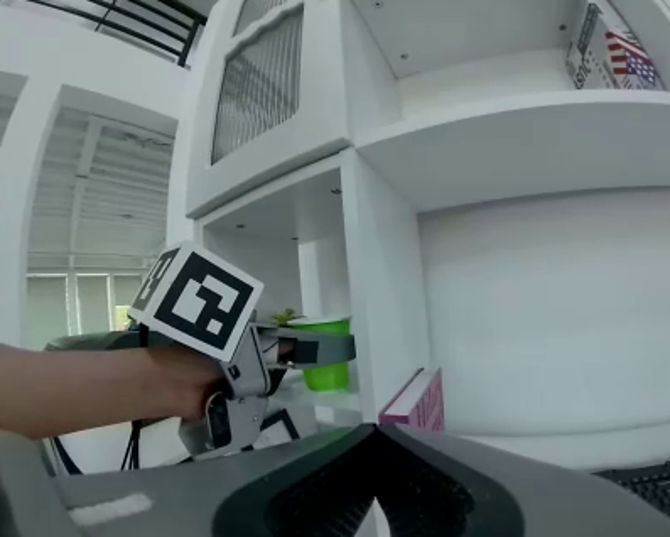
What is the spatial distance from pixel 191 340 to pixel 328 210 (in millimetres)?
265

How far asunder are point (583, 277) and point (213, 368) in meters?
0.515

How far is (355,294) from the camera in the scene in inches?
9.05

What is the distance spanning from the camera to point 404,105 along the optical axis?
0.469 m

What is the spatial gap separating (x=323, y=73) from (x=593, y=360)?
57.6cm

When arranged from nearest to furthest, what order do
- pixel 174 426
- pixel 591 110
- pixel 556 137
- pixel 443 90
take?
pixel 591 110, pixel 556 137, pixel 443 90, pixel 174 426

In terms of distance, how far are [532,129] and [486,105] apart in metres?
0.057

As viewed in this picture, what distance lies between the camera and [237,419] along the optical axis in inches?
7.25

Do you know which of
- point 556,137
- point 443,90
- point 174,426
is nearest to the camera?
point 556,137

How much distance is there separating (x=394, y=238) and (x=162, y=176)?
2.844 metres

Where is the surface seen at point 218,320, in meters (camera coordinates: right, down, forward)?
(-0.079, 0.033, 0.168)

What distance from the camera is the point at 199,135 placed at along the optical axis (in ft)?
1.304

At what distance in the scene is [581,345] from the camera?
29.1cm

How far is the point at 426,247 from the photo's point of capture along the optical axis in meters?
0.464

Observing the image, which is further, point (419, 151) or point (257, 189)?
point (257, 189)

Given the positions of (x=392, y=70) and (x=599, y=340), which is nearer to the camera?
(x=599, y=340)

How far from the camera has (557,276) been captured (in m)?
0.326

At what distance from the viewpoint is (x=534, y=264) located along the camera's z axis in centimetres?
35.1

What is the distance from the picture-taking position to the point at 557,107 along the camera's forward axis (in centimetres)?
15.0

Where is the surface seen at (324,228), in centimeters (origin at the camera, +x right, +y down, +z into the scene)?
(-1.9, -7.1, 46.4)

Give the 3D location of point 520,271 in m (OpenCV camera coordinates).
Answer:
(0.312, -0.003, 0.364)

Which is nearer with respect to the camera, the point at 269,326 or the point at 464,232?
the point at 269,326

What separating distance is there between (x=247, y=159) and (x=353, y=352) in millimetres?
262
